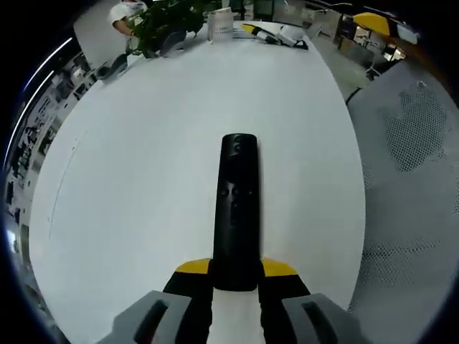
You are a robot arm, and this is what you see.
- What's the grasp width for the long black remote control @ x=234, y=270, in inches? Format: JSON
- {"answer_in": 1.4}
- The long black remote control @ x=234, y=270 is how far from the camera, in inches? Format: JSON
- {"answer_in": 3.9}
